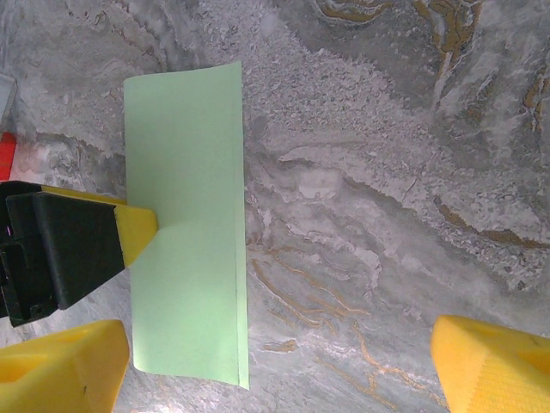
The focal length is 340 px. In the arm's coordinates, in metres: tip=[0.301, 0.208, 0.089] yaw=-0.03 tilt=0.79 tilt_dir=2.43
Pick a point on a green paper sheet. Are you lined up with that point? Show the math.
Green paper sheet: pixel (184, 115)
Going straight down, the gripper lands at: (379, 286)
Error right in the picture ≈ -0.130 m
Error up in the picture ≈ 0.101 m
Picture right, in the arm's axes = (cos(yaw), sin(yaw)) = (cos(-0.03), sin(-0.03)) = (1.000, -0.030)
Picture up, in the arm's axes = (-sin(yaw), cos(yaw)) = (0.030, 1.000)
Move = error right × picture right + error up × picture up = -0.130 × (1.000, -0.030) + 0.101 × (0.030, 1.000) = (-0.127, 0.105) m
Target = tip + move = (0.301, 0.208) + (-0.127, 0.105) = (0.174, 0.313) m
Distance to move = √((-0.127)² + 0.105²) = 0.165 m
Lined up (within 0.02 m)? 0.165 ≥ 0.02, so no
